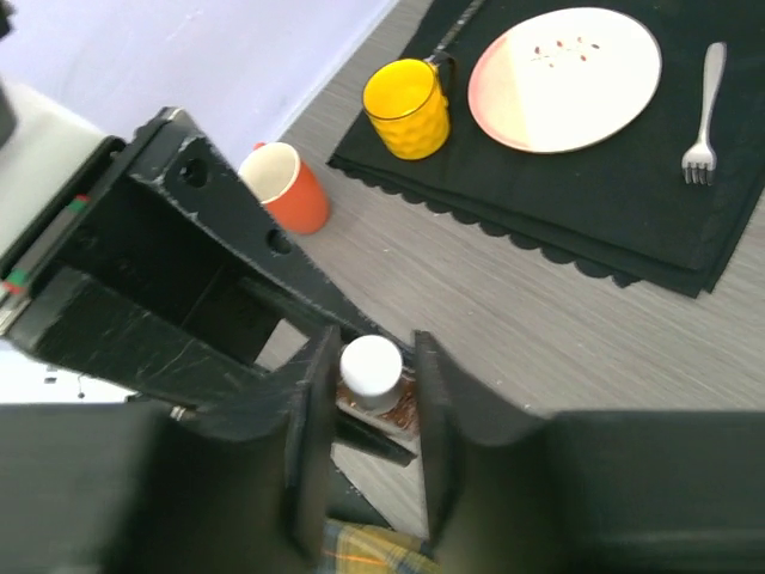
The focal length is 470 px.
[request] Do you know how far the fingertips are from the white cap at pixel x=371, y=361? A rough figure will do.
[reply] 3 cm
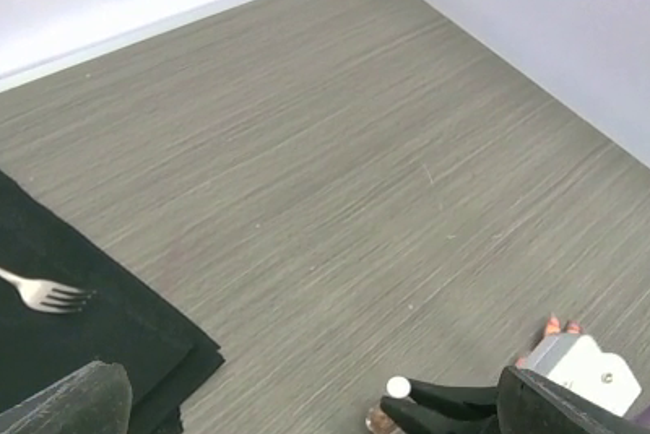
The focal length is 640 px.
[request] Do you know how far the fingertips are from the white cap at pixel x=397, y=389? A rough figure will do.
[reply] 29 cm
